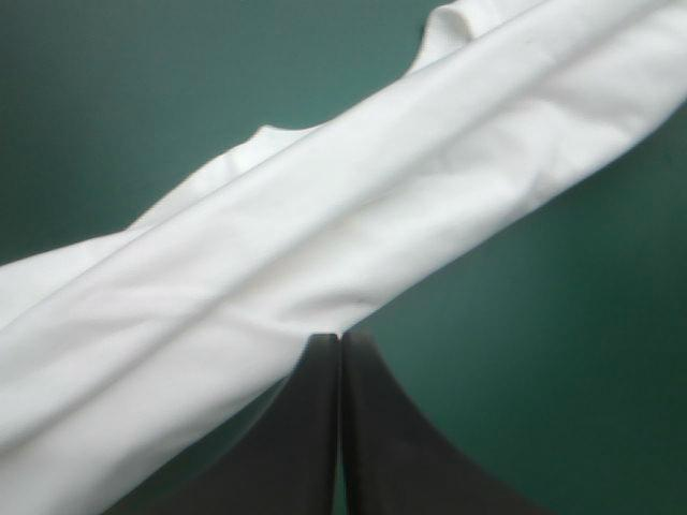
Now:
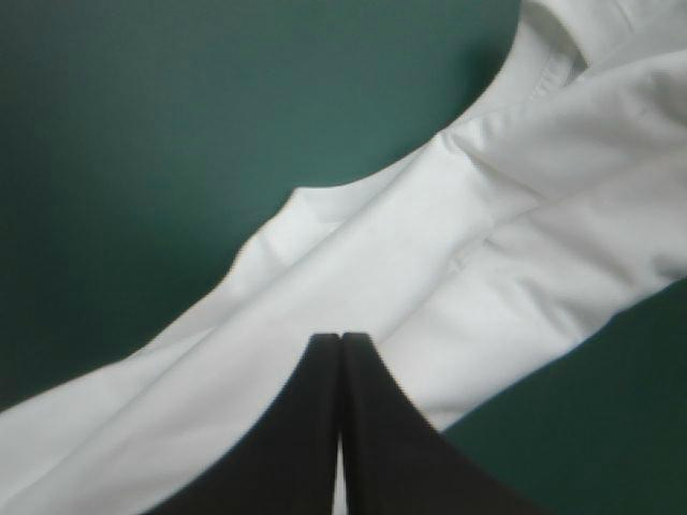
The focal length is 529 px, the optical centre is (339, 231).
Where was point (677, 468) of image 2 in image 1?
[585, 345]
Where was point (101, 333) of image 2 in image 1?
[106, 210]
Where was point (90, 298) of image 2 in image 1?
[99, 185]
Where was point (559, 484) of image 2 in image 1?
[476, 350]
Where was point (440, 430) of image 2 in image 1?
[371, 299]
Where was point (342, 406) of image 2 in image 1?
on the gripper
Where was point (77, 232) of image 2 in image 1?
[91, 137]
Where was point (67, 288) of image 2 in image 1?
[83, 177]
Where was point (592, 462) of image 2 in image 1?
[504, 334]
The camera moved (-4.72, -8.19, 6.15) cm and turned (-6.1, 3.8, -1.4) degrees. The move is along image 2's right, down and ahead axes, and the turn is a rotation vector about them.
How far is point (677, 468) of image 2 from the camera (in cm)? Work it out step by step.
In image 1: (585, 345)
Lens distortion: small
With the camera's turn undone = (585, 345) rotated by (6.1, -3.8, 1.4) degrees = (538, 290)
Disparity in y = 290 - 468 = -178 px
Pixels from centre = 290 - 231 = 59 px
Depth = (focal length * move down - pixels from centre * move ahead) / disparity = (529 * (-8.19) - 59 * 6.15) / (-178) = (-4332.51 - 362.85) / (-178) = -4695.36 / (-178) = 26.4 cm
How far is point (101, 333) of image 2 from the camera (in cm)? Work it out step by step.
In image 1: (106, 210)
Lens distortion: small
With the camera's turn undone = (106, 210) rotated by (6.1, -3.8, 1.4) degrees = (61, 145)
Disparity in y = 145 - 333 = -188 px
Pixels from centre = 145 - 231 = -86 px
Depth = (focal length * move down - pixels from centre * move ahead) / disparity = (529 * (-8.19) - (-86) * 6.15) / (-188) = (-4332.51 - (-528.9)) / (-188) = -3803.61 / (-188) = 20.2 cm
